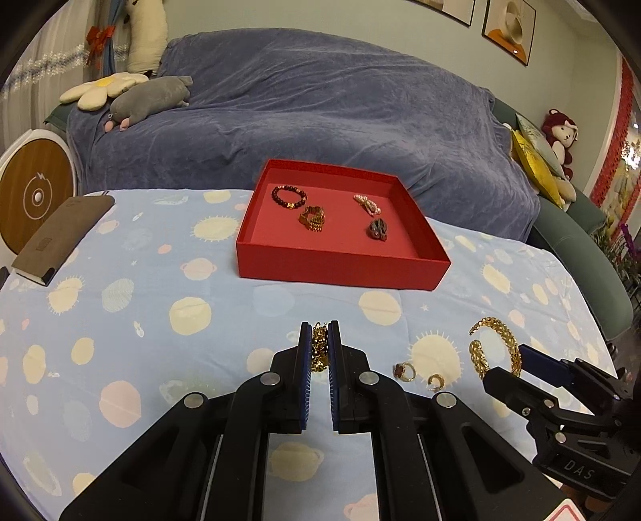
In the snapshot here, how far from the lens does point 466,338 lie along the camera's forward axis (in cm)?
25.0

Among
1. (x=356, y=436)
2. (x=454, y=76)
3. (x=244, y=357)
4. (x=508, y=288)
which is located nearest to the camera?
(x=356, y=436)

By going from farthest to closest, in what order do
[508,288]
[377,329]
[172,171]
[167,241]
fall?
[172,171] > [508,288] > [167,241] > [377,329]

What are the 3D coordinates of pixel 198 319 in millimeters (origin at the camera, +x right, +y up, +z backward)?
(-119, -48, -215)

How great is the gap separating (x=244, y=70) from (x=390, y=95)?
28.90 inches

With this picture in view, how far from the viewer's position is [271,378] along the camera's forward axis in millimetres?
79

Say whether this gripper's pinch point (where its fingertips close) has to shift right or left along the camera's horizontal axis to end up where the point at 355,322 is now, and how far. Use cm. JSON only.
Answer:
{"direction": "right", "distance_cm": 3.4}

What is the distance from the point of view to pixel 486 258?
1.270 ft

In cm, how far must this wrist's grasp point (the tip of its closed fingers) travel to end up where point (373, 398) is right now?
6.3

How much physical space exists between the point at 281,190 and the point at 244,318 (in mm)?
261

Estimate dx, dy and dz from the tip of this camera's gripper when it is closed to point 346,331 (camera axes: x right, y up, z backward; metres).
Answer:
(0.024, -0.026, -0.106)

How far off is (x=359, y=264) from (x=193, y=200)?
0.29 meters

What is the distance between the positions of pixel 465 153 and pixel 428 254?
0.95m

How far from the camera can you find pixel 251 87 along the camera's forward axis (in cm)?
90.3

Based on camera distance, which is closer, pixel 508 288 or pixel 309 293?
pixel 309 293

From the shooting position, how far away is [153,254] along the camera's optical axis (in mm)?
260

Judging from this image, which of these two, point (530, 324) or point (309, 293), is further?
point (530, 324)

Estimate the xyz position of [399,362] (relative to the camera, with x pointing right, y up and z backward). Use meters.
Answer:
(0.072, -0.087, -0.213)

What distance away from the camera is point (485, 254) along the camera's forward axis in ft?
1.29

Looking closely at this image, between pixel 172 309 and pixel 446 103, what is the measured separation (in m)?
1.51

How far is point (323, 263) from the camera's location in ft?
0.82

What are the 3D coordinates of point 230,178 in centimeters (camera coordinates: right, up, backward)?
(-30.9, 30.7, -75.6)

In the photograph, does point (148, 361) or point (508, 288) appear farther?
point (508, 288)

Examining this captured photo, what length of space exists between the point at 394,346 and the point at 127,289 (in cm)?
29.6

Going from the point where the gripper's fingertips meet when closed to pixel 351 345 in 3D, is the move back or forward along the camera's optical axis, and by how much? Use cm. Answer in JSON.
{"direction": "forward", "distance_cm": 9.6}

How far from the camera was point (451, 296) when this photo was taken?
0.963ft

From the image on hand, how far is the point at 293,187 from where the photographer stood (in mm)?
414
